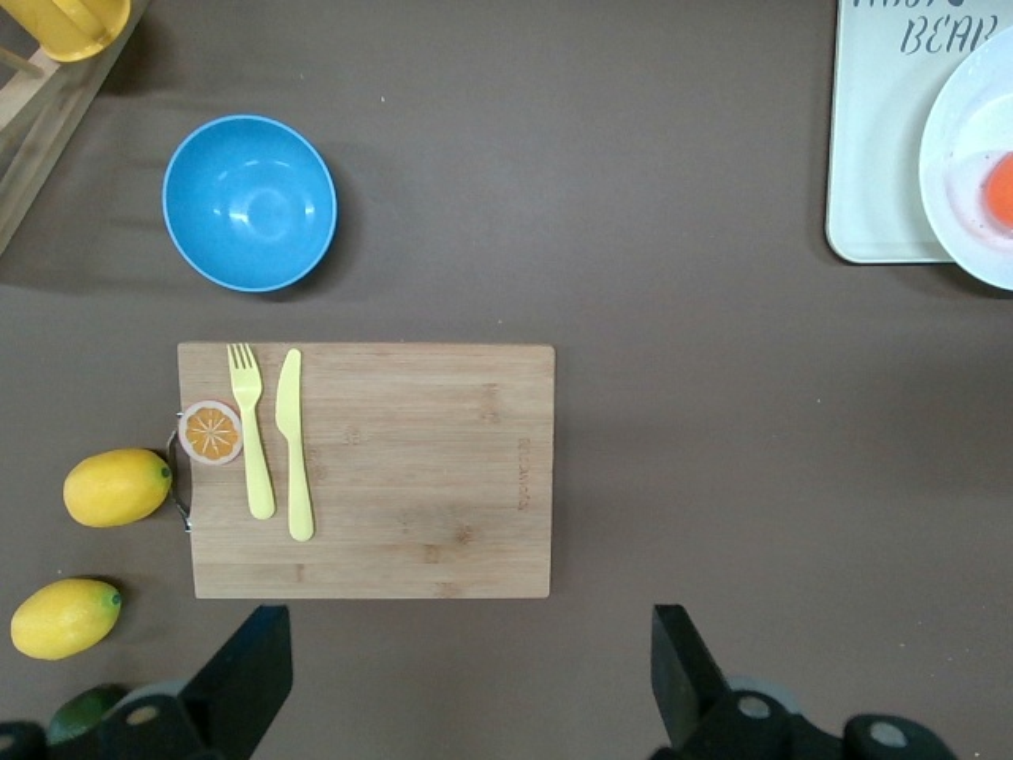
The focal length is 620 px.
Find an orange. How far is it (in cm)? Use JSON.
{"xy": [209, 426], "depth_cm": 54.0}
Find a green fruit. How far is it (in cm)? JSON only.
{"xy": [79, 716], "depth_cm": 54.7}
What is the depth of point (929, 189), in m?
0.547
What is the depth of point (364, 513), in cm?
56.1
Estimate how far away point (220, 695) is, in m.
0.115
